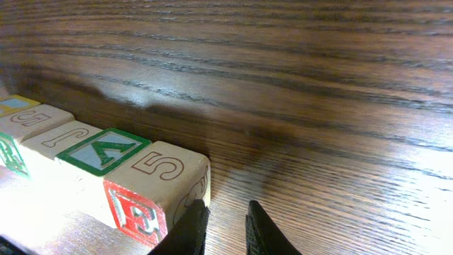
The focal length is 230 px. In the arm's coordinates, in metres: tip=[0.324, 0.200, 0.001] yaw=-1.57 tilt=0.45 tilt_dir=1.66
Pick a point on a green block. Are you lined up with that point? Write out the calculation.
Green block: pixel (101, 152)
Spot straight below the gripper: (234, 194)
Offset right in the image ≈ -0.057 m
Offset up in the image ≈ 0.017 m
Image right, in the arm's axes = (cos(yaw), sin(yaw)) = (cos(-1.57), sin(-1.57)) = (0.001, -1.000)
Image up, in the arm's axes = (-sin(yaw), cos(yaw)) = (1.000, 0.001)
Move = offset right × image right + offset up × image up = -0.057 × (0.001, -1.000) + 0.017 × (1.000, 0.001) = (0.017, 0.057) m
New position = tip + move = (0.324, 0.200) + (0.017, 0.057) = (0.341, 0.257) m
Distance to move = √(0.017² + 0.057²) = 0.059 m
Lined up (within 0.02 m)? 0.059 ≥ 0.02, so no
